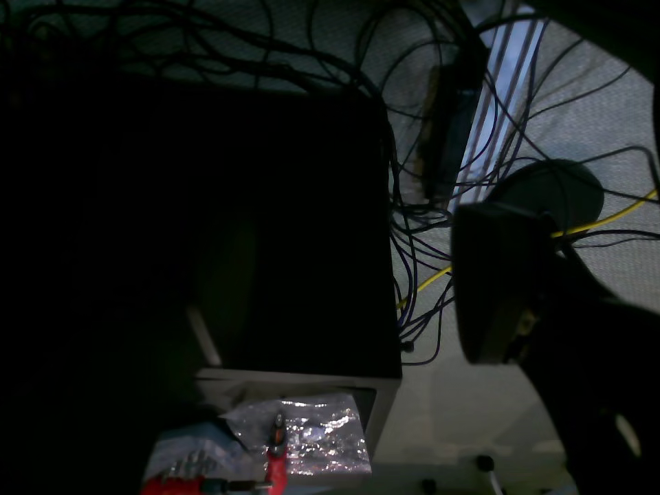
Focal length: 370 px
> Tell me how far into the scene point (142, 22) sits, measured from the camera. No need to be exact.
Somewhere near 0.59 m.
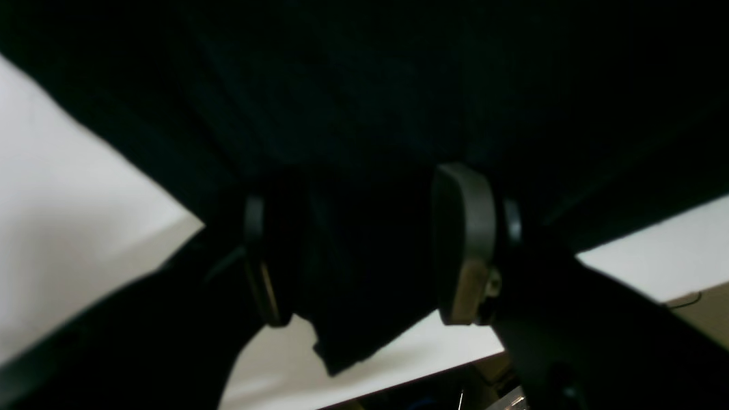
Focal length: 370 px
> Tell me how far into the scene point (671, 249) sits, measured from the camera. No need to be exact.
Somewhere near 0.15 m.
